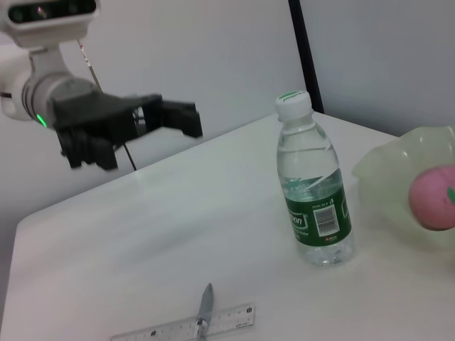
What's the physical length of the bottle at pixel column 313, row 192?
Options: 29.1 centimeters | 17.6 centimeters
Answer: 17.6 centimeters
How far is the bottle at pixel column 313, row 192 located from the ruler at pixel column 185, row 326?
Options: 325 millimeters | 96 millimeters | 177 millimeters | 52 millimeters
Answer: 177 millimeters
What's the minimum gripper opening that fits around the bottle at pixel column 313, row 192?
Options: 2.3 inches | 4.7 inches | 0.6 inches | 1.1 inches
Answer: 2.3 inches
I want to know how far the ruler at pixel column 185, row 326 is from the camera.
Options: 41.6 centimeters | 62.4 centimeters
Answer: 41.6 centimeters
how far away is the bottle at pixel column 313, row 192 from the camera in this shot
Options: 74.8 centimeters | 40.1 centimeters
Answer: 40.1 centimeters
